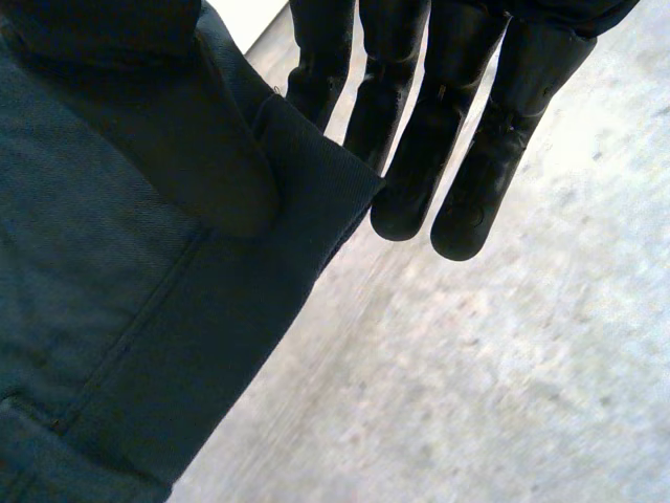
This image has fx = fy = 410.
Q: Which sits further from the lens, the spot at pixel 583,265 or the spot at pixel 643,471?
A: the spot at pixel 583,265
Q: Taking depth into account, what's the distance between the spot at pixel 605,202 and the spot at pixel 461,394? No need to be exact.
A: approx. 374 millimeters
Q: Which object has the greater depth, the spot at pixel 606,416 or the spot at pixel 605,202?
A: the spot at pixel 605,202
Q: I want to know how far the spot at pixel 606,416 is from the spot at pixel 344,475. No need to be exact.
A: approx. 367 millimeters
Q: I need the actual distance from the spot at pixel 583,265 to the spot at pixel 494,319, not the on-screen one. No need to be exact.
A: approx. 156 millimeters
